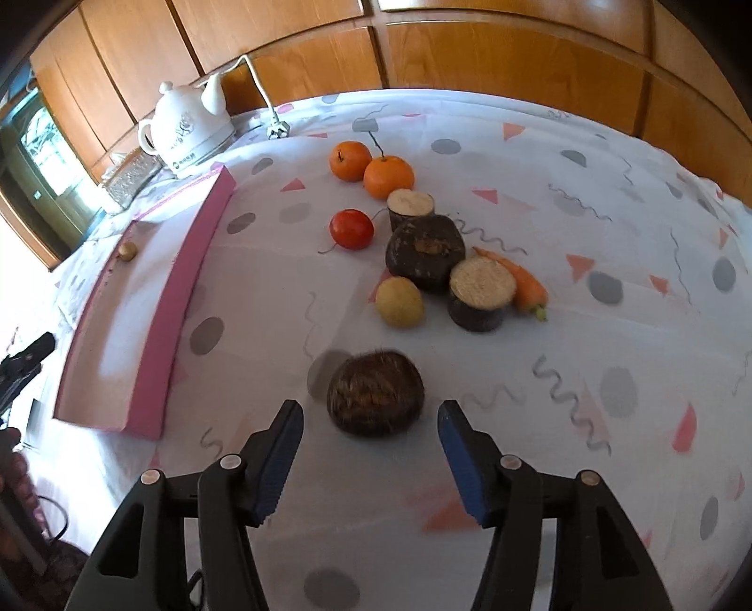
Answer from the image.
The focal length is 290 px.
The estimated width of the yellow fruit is 1 inch.
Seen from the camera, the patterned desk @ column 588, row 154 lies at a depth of 7 inches.
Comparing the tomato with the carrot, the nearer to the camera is the carrot.
